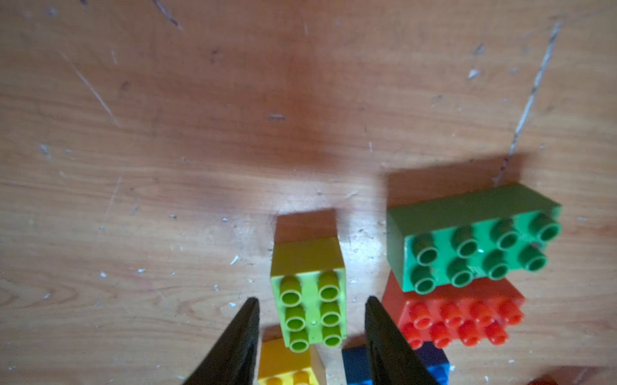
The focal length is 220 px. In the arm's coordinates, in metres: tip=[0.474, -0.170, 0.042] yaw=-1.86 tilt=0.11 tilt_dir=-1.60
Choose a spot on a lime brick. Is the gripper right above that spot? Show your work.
Lime brick: pixel (308, 293)
Spot straight below the gripper: (311, 306)
Error right in the image ~ -0.001 m
Error up in the image ~ 0.008 m
Image right, in the arm's axes = (cos(yaw), sin(yaw)) = (cos(-1.86), sin(-1.86)) = (-0.285, -0.958)
Image up, in the arm's axes = (-sin(yaw), cos(yaw)) = (0.958, -0.285)
Move = error right * image right + error up * image up = -0.001 * (-0.285, -0.958) + 0.008 * (0.958, -0.285) = (0.008, -0.001) m
New position = tip + move = (0.474, -0.170) + (0.008, -0.001) = (0.482, -0.171) m
Distance to move = sqrt(0.008**2 + (-0.001)**2) = 0.008 m
Lined up (within 0.02 m)? 0.008 < 0.02, so yes
